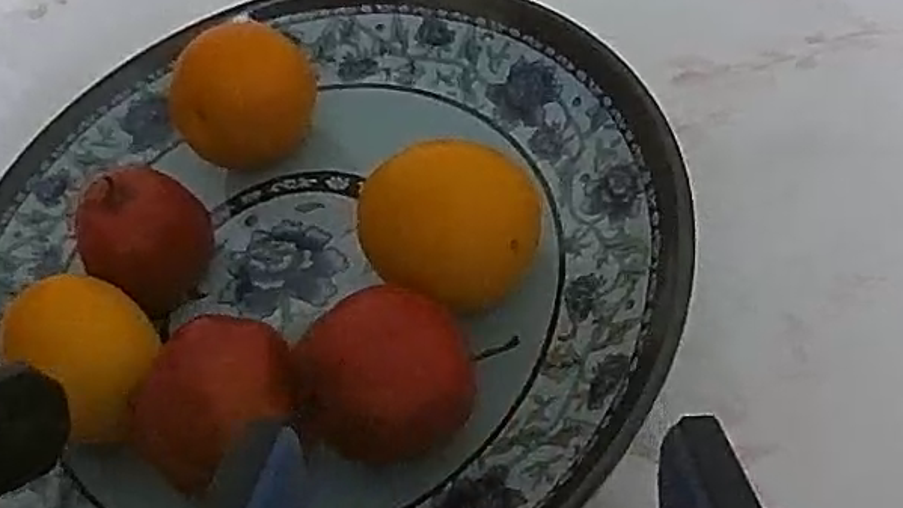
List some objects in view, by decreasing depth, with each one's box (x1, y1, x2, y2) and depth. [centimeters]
1. orange fruit: [169, 20, 318, 170], 20.4 cm
2. orange fruit: [357, 139, 543, 314], 16.7 cm
3. red apple: [130, 315, 292, 494], 15.4 cm
4. red apple: [292, 285, 476, 464], 14.9 cm

